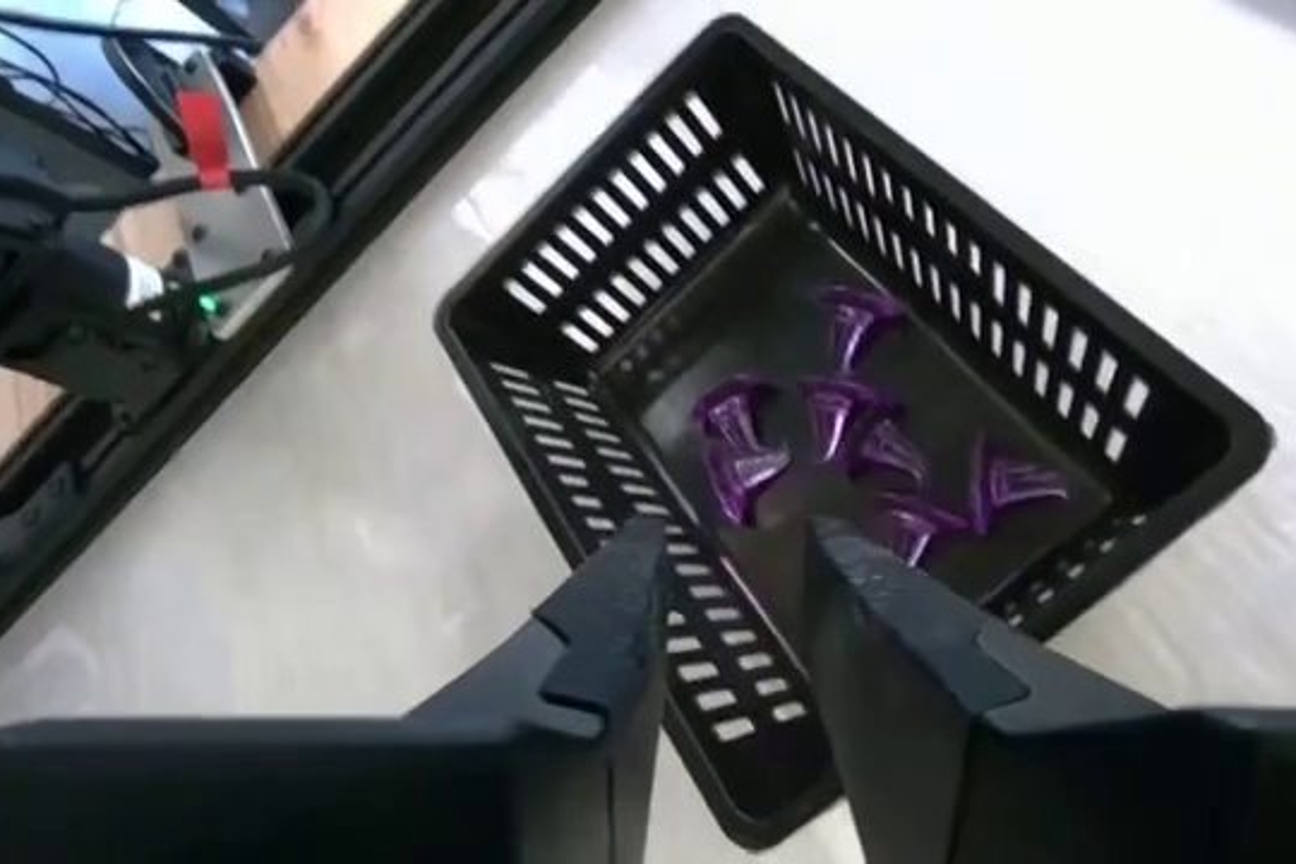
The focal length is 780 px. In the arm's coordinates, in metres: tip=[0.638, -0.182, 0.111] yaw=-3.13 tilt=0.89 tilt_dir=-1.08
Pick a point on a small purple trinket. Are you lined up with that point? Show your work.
Small purple trinket: at (865, 313)
Going straight down, the gripper lands at: (912, 643)
Error right in the image ≈ 0.000 m
Error up in the image ≈ 0.084 m
Image right, in the arm's axes = (cos(yaw), sin(yaw)) = (cos(-3.13), sin(-3.13)) = (-1.000, -0.012)
Image up, in the arm's axes = (-sin(yaw), cos(yaw)) = (0.012, -1.000)
Move = error right × image right + error up × image up = 0.000 × (-1.000, -0.012) + 0.084 × (0.012, -1.000) = (0.001, -0.084) m
New position = tip + move = (0.638, -0.182) + (0.001, -0.084) = (0.639, -0.266) m
Length of the move = √(0.001² + (-0.084)²) = 0.084 m
Lined up (within 0.02 m)? 0.084 ≥ 0.02, so no
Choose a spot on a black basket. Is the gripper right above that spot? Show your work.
Black basket: at (747, 195)
Going straight down, the gripper lands at: (912, 643)
Error right in the image ≈ -0.029 m
Error up in the image ≈ 0.126 m
Image right, in the arm's axes = (cos(yaw), sin(yaw)) = (cos(-3.13), sin(-3.13)) = (-1.000, -0.012)
Image up, in the arm's axes = (-sin(yaw), cos(yaw)) = (0.012, -1.000)
Move = error right × image right + error up × image up = -0.029 × (-1.000, -0.012) + 0.126 × (0.012, -1.000) = (0.031, -0.126) m
New position = tip + move = (0.638, -0.182) + (0.031, -0.126) = (0.669, -0.308) m
Length of the move = √(0.031² + (-0.126)²) = 0.130 m
Lined up (within 0.02 m)? 0.130 ≥ 0.02, so no
